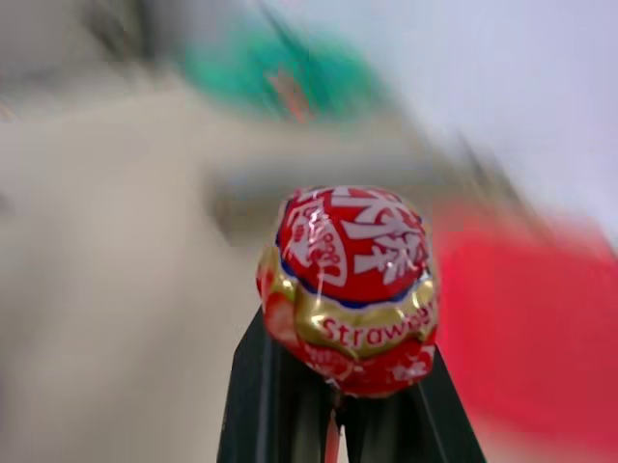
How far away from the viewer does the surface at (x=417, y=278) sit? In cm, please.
Roughly 5.7 cm from the viewpoint.

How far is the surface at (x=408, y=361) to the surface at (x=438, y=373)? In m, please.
It comes to 0.009 m.

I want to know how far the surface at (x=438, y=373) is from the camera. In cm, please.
Somewhere near 6.1 cm.

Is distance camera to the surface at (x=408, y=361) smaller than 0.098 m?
yes

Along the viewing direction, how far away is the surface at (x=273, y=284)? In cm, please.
Around 6.1 cm.

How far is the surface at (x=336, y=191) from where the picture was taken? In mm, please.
It's about 67 mm away.

